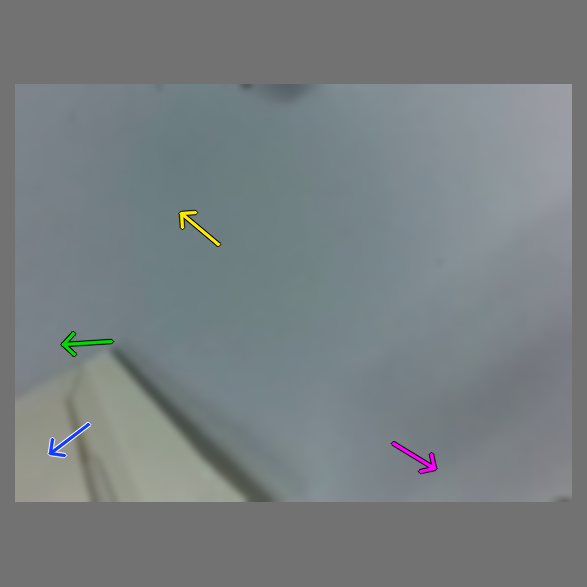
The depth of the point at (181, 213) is 31.1 cm.
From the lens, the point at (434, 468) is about 25.7 cm away.
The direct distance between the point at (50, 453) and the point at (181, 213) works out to 15.1 cm.
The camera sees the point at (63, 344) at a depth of 30.3 cm.
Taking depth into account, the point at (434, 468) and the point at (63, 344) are 20.6 cm apart.
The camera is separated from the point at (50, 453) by 28.7 cm.
